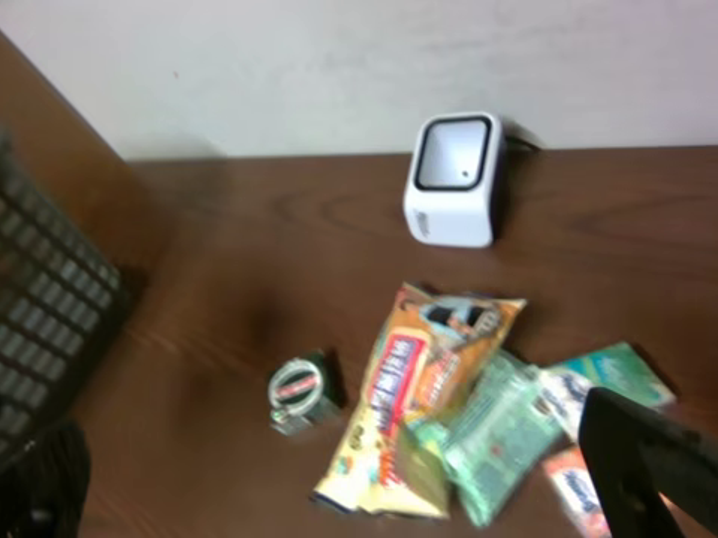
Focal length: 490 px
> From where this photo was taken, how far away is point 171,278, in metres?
It's 0.683 metres away.
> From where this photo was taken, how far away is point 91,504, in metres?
It's 0.500 metres away.
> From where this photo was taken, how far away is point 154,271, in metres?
It's 0.710 metres away.
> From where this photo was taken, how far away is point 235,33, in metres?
It's 0.599 metres away.
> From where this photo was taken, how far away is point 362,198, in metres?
It's 0.627 metres away.
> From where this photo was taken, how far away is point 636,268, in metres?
It's 0.439 metres away.
